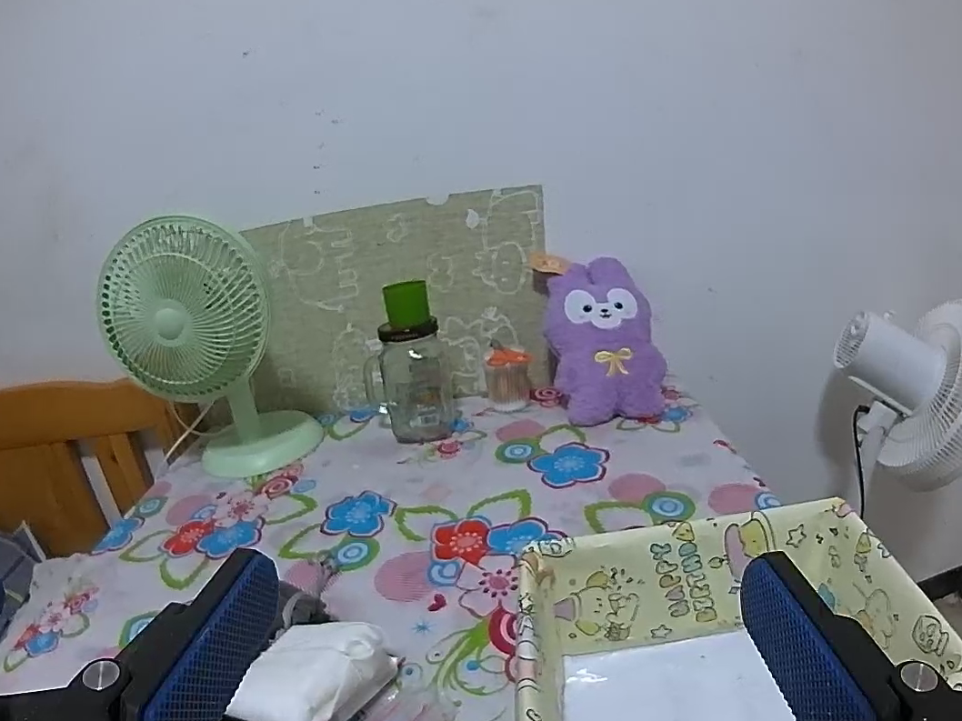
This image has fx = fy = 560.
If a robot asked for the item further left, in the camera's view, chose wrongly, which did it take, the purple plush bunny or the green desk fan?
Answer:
the purple plush bunny
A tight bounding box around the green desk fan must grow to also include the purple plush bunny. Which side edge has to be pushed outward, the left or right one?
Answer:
right
